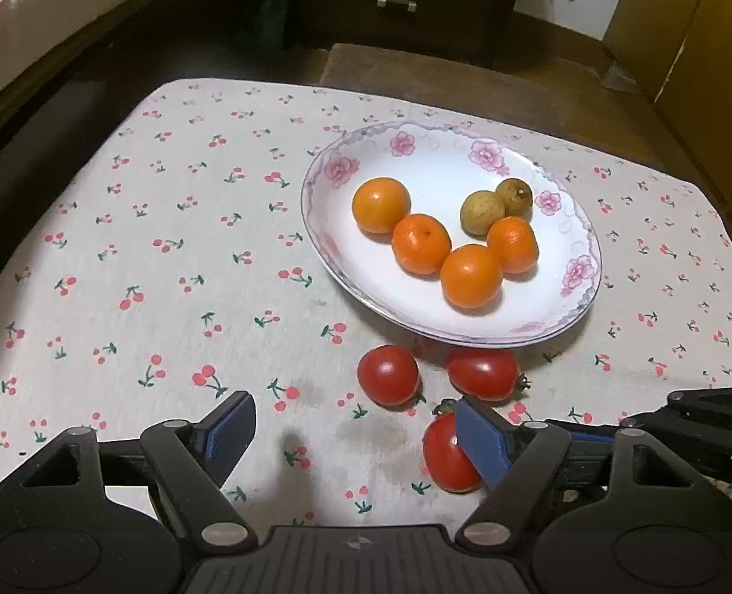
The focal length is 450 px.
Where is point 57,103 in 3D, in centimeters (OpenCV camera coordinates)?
(-24.1, -15.2, 26.2)

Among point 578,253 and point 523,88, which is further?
point 523,88

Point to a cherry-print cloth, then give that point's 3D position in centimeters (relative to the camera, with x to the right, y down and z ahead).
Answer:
[151, 269], at (-12.4, -1.6, 23.7)

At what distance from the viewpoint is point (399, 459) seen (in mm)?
197

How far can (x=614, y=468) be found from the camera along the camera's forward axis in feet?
0.24

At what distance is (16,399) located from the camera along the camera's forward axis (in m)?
0.17

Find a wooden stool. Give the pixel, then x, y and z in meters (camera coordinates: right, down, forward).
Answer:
(390, 66), at (0.029, -0.264, 0.461)

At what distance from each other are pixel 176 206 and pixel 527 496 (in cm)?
26.9

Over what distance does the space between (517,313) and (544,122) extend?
0.30 m

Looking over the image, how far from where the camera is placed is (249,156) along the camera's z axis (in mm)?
310

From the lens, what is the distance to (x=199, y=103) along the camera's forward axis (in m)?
0.35

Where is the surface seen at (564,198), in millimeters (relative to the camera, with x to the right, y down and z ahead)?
(138, -68, 281)

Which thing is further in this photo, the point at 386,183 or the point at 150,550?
the point at 386,183

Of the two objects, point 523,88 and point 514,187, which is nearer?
point 514,187

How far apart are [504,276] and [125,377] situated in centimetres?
22.2

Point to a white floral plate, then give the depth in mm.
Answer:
[574,209], 274 mm

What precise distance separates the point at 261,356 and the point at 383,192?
114 millimetres

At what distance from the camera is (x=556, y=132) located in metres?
0.43

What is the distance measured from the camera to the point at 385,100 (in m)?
0.37

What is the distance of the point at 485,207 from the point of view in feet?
0.87
